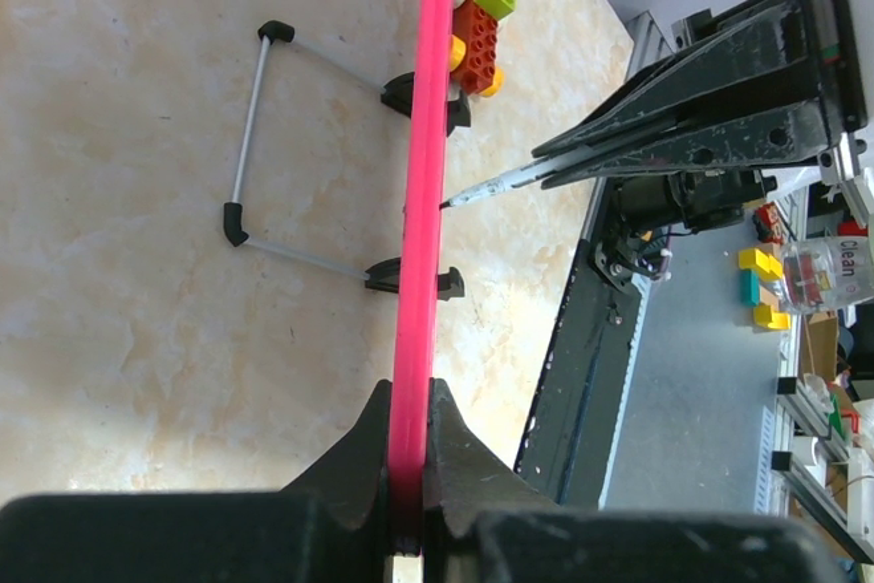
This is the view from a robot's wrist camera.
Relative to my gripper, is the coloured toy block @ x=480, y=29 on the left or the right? right
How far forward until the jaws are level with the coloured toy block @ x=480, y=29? 414 mm
